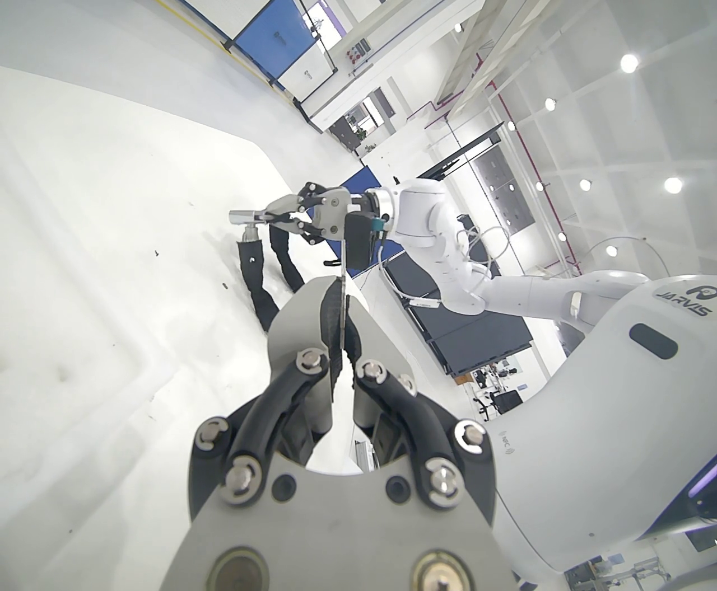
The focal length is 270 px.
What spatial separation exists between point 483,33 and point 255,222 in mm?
6513

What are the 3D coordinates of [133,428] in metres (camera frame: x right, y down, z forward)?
(-0.152, 0.093, 0.186)

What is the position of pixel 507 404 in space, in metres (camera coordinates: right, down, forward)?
(3.332, 2.110, 5.299)

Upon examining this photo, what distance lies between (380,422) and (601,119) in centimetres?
557.1

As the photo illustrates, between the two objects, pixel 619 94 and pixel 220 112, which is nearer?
pixel 220 112

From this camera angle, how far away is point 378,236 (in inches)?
12.92

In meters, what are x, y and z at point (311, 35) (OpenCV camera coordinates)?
(-0.473, -4.048, 3.863)

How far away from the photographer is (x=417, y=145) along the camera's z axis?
20.024 ft

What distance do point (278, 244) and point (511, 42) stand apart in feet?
18.545

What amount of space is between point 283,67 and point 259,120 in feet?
6.724

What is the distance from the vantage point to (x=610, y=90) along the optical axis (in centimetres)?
303.1

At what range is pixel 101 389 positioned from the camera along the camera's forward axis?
0.181 metres

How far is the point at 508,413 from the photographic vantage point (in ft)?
1.412

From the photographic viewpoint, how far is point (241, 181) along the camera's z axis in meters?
0.556

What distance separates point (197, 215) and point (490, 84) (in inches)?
301.30

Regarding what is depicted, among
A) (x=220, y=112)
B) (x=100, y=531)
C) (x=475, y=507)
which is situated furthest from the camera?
(x=220, y=112)

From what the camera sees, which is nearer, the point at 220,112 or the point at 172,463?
the point at 172,463

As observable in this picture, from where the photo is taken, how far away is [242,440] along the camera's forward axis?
6.6 cm

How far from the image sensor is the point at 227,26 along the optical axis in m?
2.999

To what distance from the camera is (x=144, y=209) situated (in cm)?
30.0

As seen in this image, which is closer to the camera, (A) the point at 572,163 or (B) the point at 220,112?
(B) the point at 220,112

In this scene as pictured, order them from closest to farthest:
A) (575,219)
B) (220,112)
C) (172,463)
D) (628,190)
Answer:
(172,463) → (220,112) → (628,190) → (575,219)

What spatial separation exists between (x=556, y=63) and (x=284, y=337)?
19.475ft
